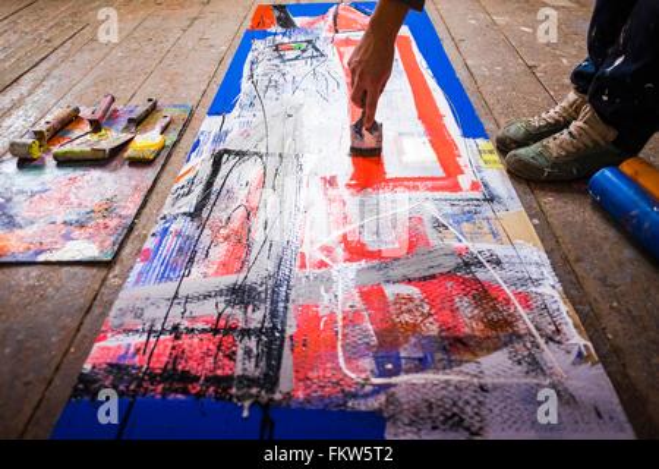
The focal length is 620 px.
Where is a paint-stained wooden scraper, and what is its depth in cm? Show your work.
Location: (104, 139)
Edges: (59, 161), (157, 103)
Span in pixels = sqrt((157 - 59)**2 + (161 - 103)**2) = 114 px
Physical span ~ 21.0 cm
Depth = focal length * physical span / span in pixels = 620 * 21.0 / 114 = 114.2 cm
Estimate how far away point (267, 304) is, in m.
0.850
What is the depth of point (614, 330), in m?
0.822
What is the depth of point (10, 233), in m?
0.976
